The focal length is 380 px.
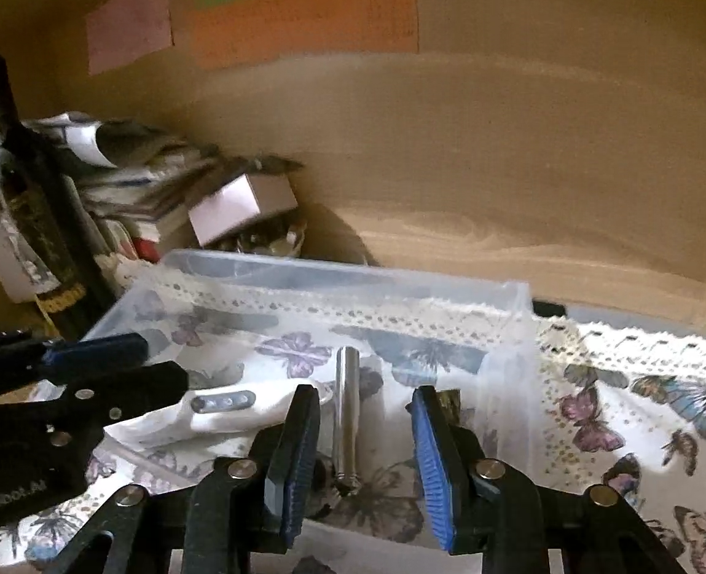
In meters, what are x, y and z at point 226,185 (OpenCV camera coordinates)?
(-0.104, -0.084, 0.292)

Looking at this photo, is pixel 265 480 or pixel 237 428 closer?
pixel 265 480

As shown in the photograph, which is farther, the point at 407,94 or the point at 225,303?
the point at 225,303

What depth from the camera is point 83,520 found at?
0.533 ft

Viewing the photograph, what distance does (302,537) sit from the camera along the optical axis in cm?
16.7

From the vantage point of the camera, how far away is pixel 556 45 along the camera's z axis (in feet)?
0.674

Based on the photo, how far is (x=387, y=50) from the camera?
0.829 ft

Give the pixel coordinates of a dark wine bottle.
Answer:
[34, 206]

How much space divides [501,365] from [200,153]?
1.066 ft

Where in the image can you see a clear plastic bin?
[348,275]

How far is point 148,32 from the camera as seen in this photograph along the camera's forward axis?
286mm

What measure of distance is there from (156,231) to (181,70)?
17.0 centimetres

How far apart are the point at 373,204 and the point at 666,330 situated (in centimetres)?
28.4

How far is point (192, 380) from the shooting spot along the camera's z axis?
0.262 meters

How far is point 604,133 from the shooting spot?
230 mm

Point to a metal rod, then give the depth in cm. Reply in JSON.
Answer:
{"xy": [346, 408], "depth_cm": 21.9}

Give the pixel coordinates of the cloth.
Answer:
[680,451]

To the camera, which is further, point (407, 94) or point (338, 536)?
point (407, 94)

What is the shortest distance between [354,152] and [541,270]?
198 millimetres

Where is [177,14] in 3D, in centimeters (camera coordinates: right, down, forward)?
(-17.2, -26.8, 26.9)

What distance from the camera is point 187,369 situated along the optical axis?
27.0 centimetres
